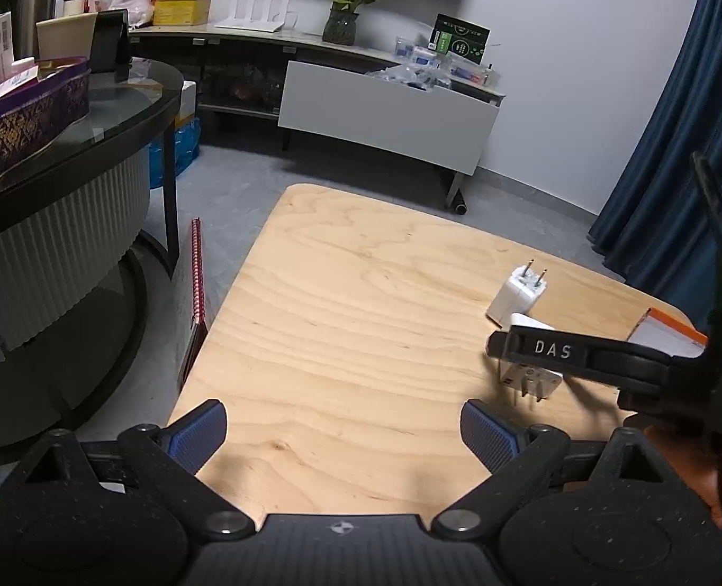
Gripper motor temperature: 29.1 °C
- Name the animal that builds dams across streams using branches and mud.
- The beaver.
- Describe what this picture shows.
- A black gripper with two open jaws is held over a pale wooden table with white plug adapters on it, in a room with a round glass-topped table, a grey and white desk and a dark blue curtain.
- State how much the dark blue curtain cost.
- I can't tell the curtain's price from the photo.
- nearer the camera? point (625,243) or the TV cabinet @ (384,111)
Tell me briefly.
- I'd say the TV cabinet @ (384,111).
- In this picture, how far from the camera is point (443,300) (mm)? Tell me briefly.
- 271 millimeters or so.
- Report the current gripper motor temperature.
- The gripper motor temperature is 29.1 °C.
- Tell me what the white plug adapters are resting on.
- The white plug adapters are resting on the light wooden tabletop.
